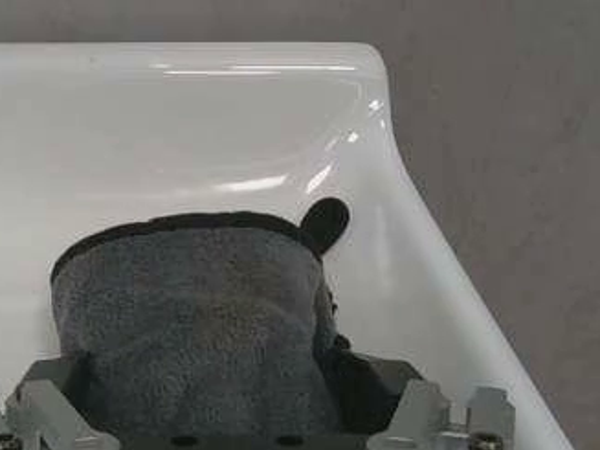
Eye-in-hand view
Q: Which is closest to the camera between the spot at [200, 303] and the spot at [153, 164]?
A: The spot at [200, 303]
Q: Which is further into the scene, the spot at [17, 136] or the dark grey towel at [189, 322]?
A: The spot at [17, 136]
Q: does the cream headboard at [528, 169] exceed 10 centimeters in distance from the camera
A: There isn't a cream headboard in this view.
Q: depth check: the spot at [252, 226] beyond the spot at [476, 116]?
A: No
